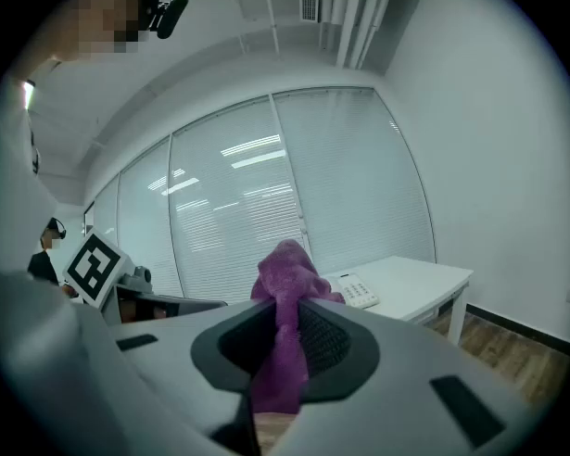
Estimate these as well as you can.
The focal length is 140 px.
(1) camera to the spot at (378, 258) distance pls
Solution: 0.882 m
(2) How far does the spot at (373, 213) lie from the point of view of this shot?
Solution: 0.892 m
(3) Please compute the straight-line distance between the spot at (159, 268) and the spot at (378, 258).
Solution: 1.808 m
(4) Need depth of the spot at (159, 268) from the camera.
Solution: 0.991 m
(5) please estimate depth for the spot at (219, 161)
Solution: 0.997 m
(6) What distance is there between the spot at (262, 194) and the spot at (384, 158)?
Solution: 0.987 m
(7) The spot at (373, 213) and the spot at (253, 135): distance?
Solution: 1.101 m
